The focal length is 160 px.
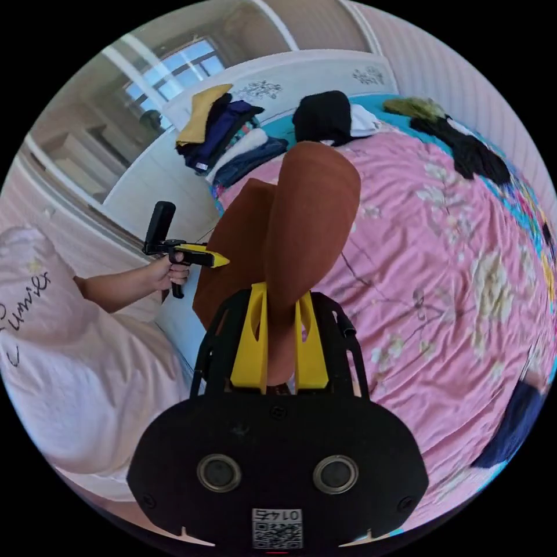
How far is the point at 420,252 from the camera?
0.798 feet

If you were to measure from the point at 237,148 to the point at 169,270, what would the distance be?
517 mm

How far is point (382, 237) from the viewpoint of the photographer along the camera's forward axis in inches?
10.96

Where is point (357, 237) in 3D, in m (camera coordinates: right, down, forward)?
(0.162, -0.093, 0.297)

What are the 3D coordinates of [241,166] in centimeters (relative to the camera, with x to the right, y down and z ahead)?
(-13.5, -45.3, 53.0)

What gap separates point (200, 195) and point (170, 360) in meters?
1.252

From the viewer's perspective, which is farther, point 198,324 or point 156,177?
point 156,177

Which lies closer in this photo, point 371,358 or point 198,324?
point 371,358

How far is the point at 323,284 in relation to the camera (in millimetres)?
291

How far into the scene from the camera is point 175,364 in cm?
26.3

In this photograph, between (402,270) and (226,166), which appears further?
(226,166)

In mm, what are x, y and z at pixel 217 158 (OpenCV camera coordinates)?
(-216, -455, 468)

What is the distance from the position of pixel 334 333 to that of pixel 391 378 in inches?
9.03

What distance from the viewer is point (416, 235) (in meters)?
0.255

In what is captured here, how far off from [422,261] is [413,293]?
7.0 cm

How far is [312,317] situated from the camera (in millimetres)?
88

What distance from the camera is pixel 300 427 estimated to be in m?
0.039

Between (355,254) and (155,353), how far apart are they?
1.403 ft

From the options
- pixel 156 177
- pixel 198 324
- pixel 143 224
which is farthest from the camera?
pixel 143 224

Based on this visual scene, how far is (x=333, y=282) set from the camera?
0.286 metres

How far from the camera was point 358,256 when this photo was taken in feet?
0.936

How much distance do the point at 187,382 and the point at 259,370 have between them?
1.028ft

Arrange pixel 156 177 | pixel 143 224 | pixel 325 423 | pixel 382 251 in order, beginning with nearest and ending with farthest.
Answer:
1. pixel 325 423
2. pixel 382 251
3. pixel 156 177
4. pixel 143 224
